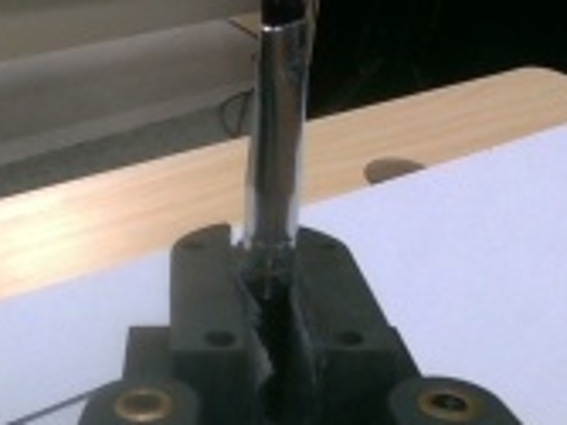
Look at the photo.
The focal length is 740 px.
- Measure the straight-line distance from the spot at pixel (558,25) to the spot at pixel (202,93). (in inches) Number only.
= 36.6
- Find the depth of the spot at pixel (412,229). (in inches) Number only.
= 15.6
- camera to the spot at pixel (558,25) distance pls
(in inches) Number only.
= 49.9
